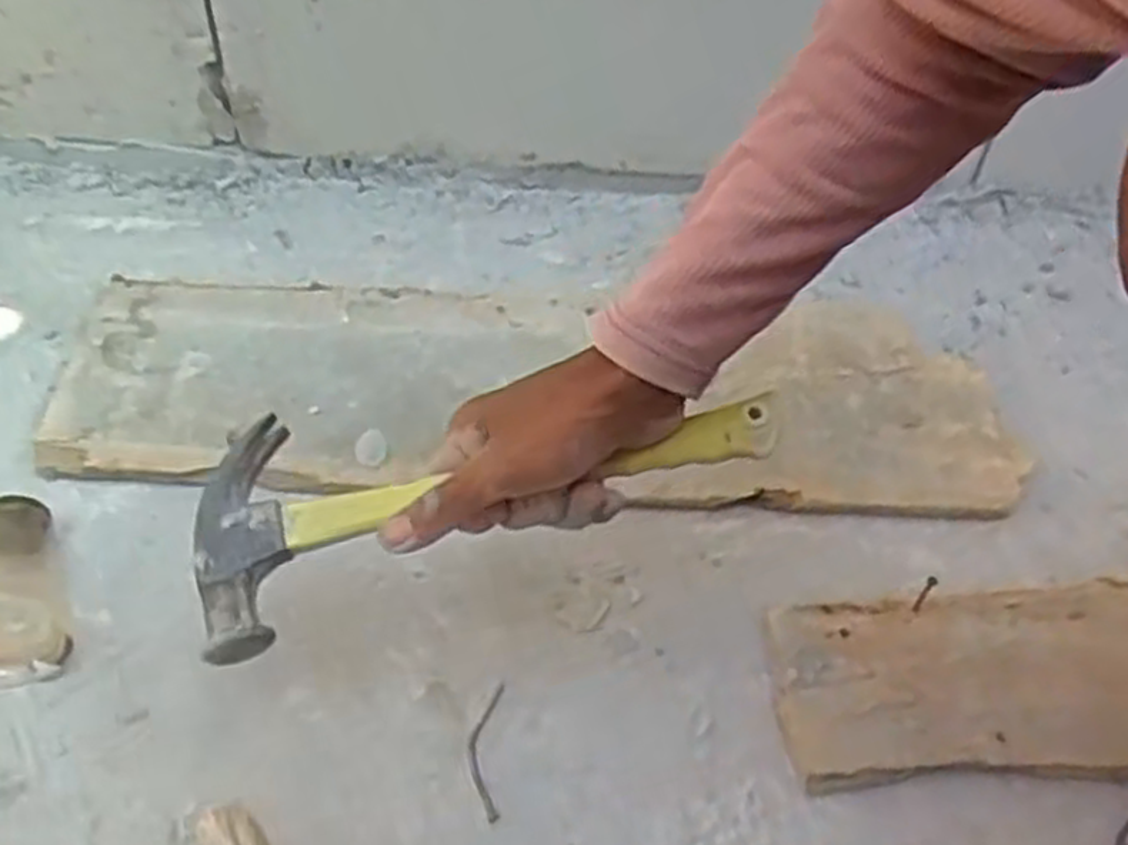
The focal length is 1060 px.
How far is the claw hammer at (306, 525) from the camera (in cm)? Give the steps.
Edge pixels: (205, 618), (769, 393)
Actual size across the view ≈ 28.9 cm
Size in pixels = √((769 - 205)² + (618 - 393)²) = 607 px
Distance = focal length × actual size / size in pixels = 1060 × 28.9 / 607 = 50.5 cm
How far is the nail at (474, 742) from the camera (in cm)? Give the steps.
Edge pixels: (498, 683), (493, 824)
Actual size across the view ≈ 7.5 cm
Size in pixels = √((498 - 493)² + (824 - 683)²) = 141 px
Distance = focal length × actual size / size in pixels = 1060 × 7.5 / 141 = 56.4 cm
